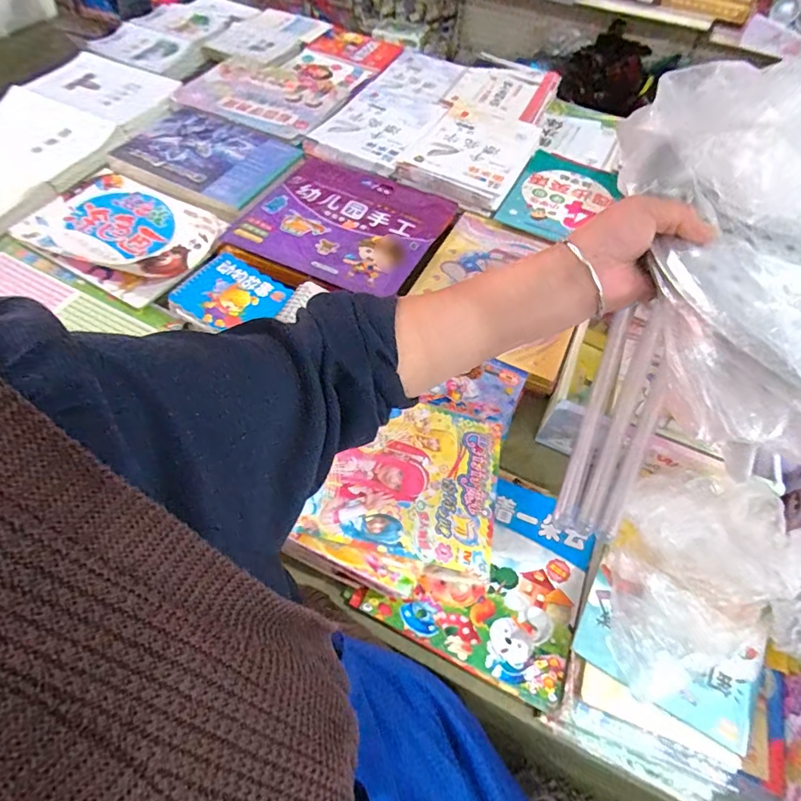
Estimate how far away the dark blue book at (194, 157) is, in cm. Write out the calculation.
Edge pixels: (109, 166), (302, 155)
Actual size ≈ 35.6 cm
Size in the image = sqrt((302 - 109)^2 + (166 - 155)^2) = 193 px
Focal length ≈ 480 px
Depth = focal length * actual size / size in the image = 480 * 35.6 / 193 = 88.5 cm
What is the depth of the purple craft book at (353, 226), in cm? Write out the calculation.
Edge pixels: (221, 244), (457, 208)
Actual size ≈ 39.5 cm
Size in the image = sqrt((457 - 221)^2 + (244 - 208)^2) = 239 px
Depth = focal length * actual size / size in the image = 480 * 39.5 / 239 = 79.3 cm
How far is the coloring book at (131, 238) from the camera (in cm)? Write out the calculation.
Edge pixels: (8, 232), (226, 223)
Actual size ≈ 35.9 cm
Size in the image = sqrt((226 - 8)^2 + (232 - 223)^2) = 218 px
Depth = focal length * actual size / size in the image = 480 * 35.9 / 218 = 79.0 cm
